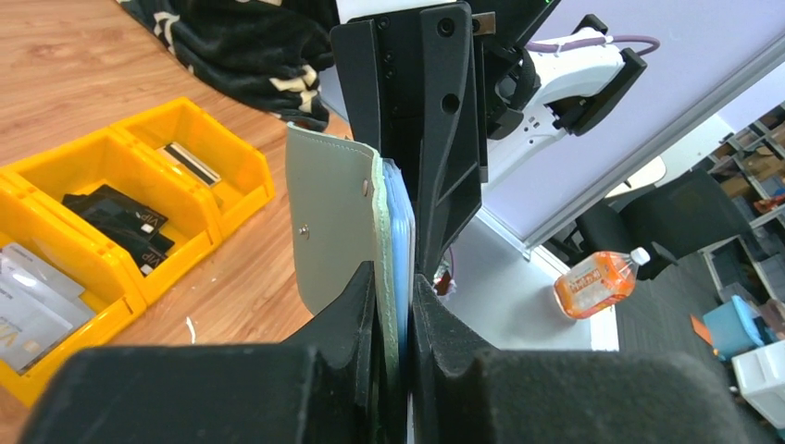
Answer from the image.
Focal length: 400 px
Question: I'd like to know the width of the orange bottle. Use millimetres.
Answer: 106mm

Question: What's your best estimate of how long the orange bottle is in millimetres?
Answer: 201mm

